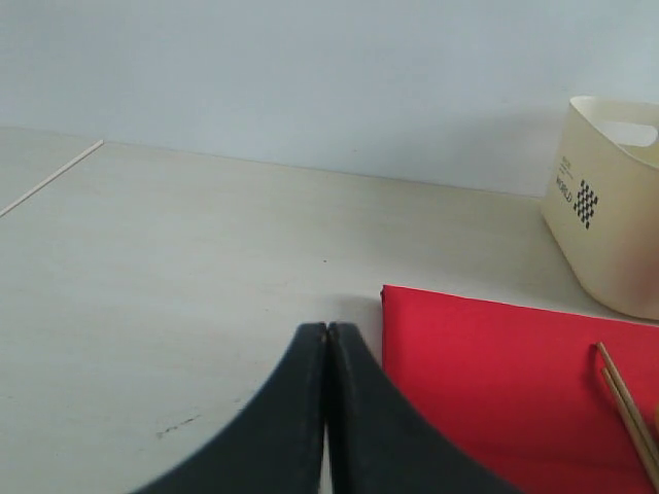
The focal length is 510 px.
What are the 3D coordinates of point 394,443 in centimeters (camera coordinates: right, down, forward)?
(0.9, 3.0, 7.0)

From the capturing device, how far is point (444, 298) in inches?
14.43

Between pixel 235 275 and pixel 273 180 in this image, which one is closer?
pixel 235 275

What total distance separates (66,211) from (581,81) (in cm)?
48.5

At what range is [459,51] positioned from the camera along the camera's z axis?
0.481 metres

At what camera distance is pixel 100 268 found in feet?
1.262

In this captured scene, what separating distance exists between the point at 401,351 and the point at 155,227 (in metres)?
0.241

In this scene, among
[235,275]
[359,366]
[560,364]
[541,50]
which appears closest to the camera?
[359,366]

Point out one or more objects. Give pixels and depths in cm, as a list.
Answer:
- black-and-white chequered square (584,203): 40.1 cm

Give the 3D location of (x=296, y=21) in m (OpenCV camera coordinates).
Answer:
(-0.030, -0.194, 0.487)

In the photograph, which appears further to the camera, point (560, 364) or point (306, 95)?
point (306, 95)

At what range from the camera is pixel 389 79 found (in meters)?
0.503

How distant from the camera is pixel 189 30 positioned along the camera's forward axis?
506 millimetres

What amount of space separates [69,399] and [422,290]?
240mm

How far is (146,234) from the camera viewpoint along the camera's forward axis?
1.408ft

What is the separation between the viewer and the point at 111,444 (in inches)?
10.26

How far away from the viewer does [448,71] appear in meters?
0.492

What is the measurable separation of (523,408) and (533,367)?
0.114 ft
